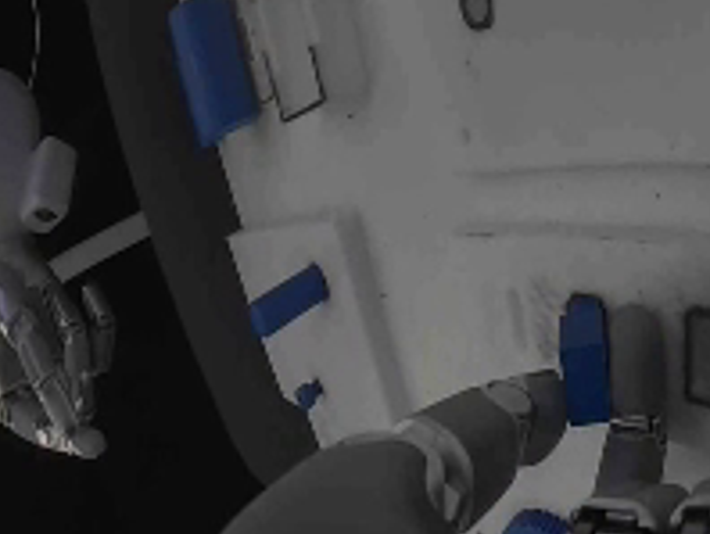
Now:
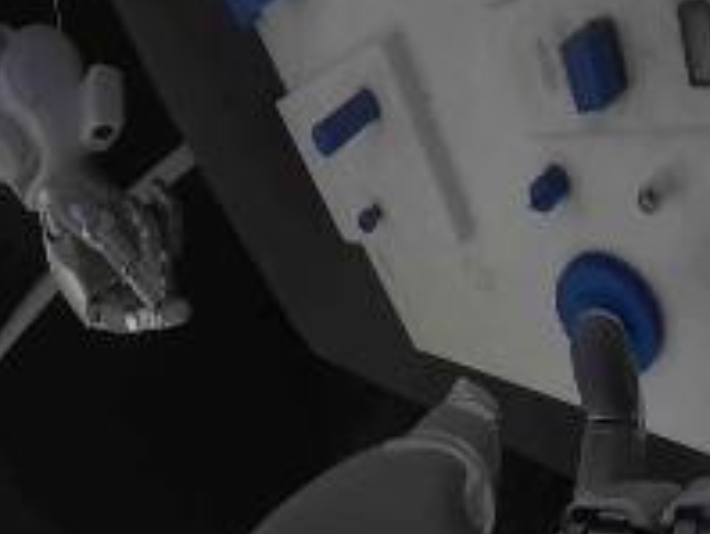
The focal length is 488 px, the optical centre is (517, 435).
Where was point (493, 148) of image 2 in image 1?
[447, 375]
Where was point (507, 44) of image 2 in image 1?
[475, 283]
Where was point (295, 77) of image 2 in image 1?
[251, 216]
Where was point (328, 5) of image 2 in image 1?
[288, 158]
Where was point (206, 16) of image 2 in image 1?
[176, 112]
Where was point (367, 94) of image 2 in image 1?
[317, 273]
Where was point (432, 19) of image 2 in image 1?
[396, 217]
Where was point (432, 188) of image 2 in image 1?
[377, 394]
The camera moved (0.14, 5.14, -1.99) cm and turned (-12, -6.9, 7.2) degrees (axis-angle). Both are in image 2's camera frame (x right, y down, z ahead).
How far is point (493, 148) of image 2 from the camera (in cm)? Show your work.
In image 1: (447, 375)
Lens distortion: too large to triangulate
Estimated depth ≈ 22.7 cm
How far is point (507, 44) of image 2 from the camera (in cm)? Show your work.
In image 1: (475, 283)
Lens distortion: too large to triangulate
Estimated depth ≈ 17.1 cm
